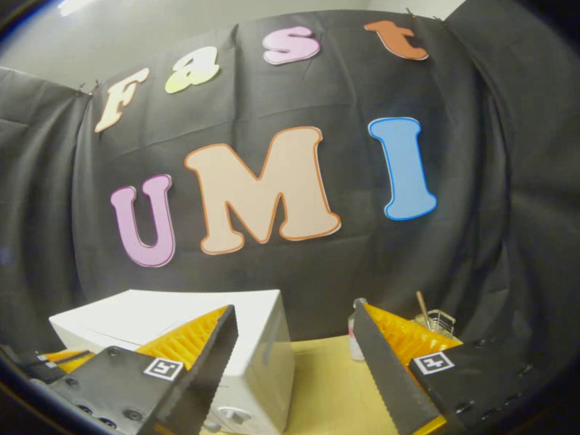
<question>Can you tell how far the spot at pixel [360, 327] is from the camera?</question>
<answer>Approximately 13.3 cm</answer>
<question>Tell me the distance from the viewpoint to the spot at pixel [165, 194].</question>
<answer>Approximately 59.2 cm</answer>
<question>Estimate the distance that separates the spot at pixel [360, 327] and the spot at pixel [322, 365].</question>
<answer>Approximately 43.2 cm</answer>
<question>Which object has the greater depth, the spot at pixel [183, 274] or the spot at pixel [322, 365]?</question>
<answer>The spot at pixel [183, 274]</answer>
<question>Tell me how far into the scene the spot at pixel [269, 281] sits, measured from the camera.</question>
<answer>Approximately 56.6 cm</answer>
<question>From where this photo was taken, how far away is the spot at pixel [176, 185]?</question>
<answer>Approximately 58.8 cm</answer>
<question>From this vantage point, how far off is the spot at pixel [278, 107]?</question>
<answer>Approximately 55.7 cm</answer>
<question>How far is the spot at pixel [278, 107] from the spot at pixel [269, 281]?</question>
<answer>Approximately 51.9 cm</answer>
